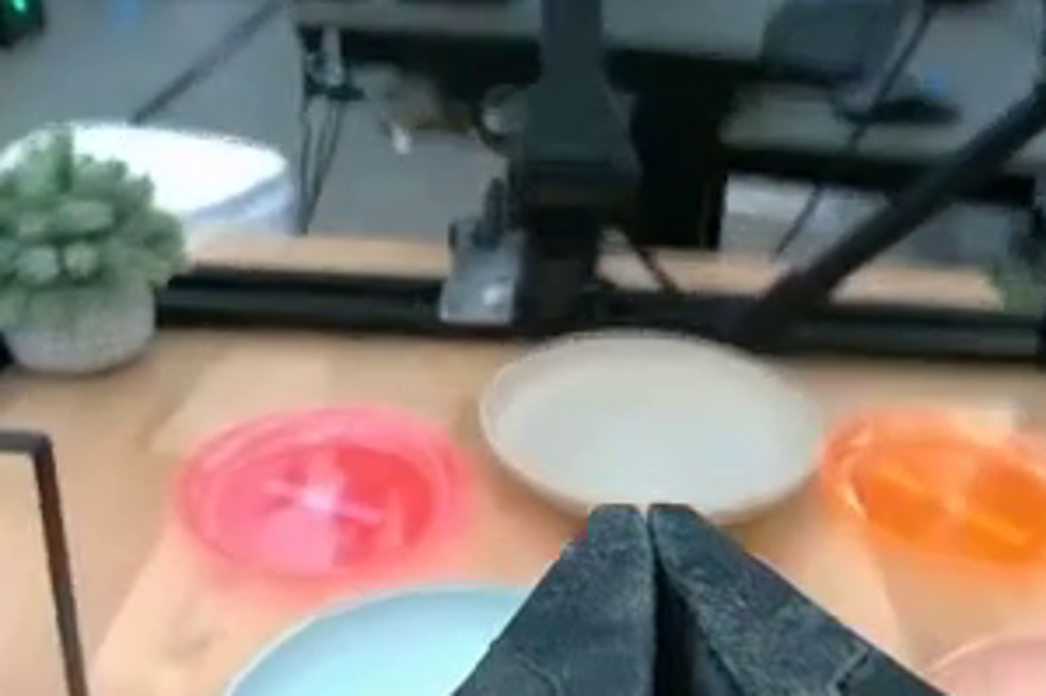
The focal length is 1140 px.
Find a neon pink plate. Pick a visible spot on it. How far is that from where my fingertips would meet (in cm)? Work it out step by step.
Where the fingertips would meet: pixel (645, 559), depth ≈ 11.0 cm
Neon pink plate: pixel (316, 494), depth ≈ 61.5 cm
Forward = object depth − fingertip depth = 61.5 − 11.0 = 50.5 cm
Right of the fingertips ≈ -13.1 cm
Down from the fingertips ≈ 5.4 cm
Total distance = √(forward² + right² + down²) = √(50.5² + (-13.1)² + 5.4²) = 52.5 cm
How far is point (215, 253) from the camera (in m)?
0.873
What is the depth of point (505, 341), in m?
0.784
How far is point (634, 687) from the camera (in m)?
0.068
